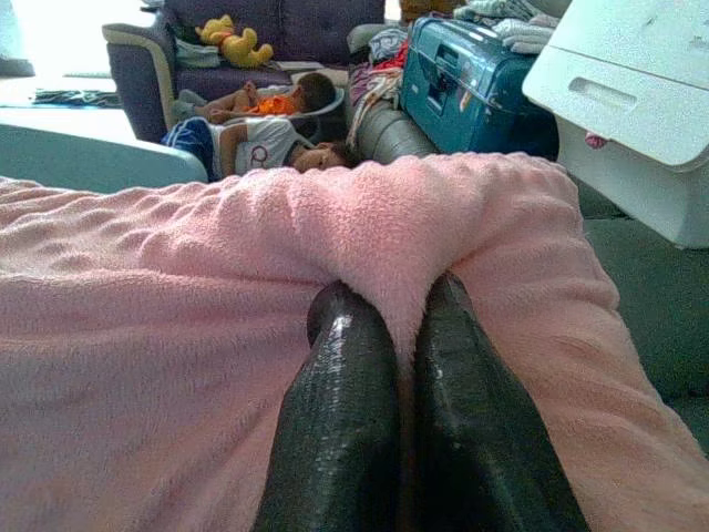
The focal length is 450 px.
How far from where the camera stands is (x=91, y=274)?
0.109m

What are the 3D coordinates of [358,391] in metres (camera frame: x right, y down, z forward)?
(0.001, 0.017, 0.061)

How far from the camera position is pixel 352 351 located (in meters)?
0.065

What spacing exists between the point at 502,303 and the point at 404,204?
0.043m

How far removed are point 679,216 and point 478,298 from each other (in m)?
0.596

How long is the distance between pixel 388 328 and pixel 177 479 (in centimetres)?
5.5

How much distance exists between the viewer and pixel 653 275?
56.0cm

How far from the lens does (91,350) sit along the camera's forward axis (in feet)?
0.324

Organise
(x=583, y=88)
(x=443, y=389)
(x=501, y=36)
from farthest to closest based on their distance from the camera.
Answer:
(x=501, y=36), (x=583, y=88), (x=443, y=389)

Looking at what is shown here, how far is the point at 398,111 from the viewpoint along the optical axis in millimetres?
1360

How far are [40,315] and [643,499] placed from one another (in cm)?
12.6

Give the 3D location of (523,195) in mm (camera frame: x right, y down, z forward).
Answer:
(54, -21, 141)

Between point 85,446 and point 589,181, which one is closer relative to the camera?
point 85,446

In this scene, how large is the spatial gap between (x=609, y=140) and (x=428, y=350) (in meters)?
0.622

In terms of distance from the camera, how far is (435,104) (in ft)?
3.520

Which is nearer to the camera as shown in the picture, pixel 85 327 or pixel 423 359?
pixel 423 359

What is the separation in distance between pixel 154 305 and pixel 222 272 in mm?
17

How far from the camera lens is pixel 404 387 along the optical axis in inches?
2.74

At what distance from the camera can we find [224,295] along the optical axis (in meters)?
0.106

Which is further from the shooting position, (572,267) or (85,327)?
(572,267)

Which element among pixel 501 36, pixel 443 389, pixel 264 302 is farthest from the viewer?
pixel 501 36

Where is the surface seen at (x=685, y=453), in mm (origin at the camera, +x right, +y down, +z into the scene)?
(66, 38, 89)

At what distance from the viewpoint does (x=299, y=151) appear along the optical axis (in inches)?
52.59
